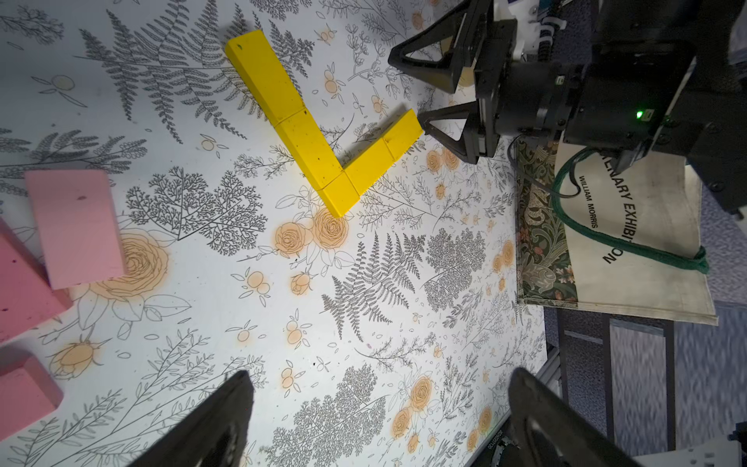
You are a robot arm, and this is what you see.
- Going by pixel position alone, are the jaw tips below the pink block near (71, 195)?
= yes
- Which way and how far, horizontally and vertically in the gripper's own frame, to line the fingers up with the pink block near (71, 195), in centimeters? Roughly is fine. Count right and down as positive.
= (-17, -4)
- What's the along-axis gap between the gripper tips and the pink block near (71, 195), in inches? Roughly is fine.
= 3
